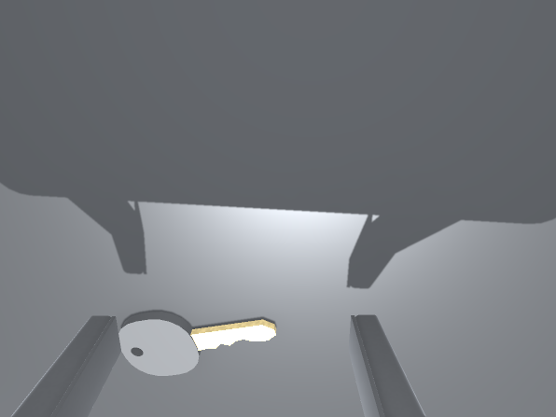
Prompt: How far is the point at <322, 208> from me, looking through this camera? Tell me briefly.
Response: Depth: 4.0 inches.

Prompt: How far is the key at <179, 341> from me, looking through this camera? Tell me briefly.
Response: Depth: 4.9 inches.

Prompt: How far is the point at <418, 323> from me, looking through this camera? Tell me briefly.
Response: Depth: 4.7 inches.

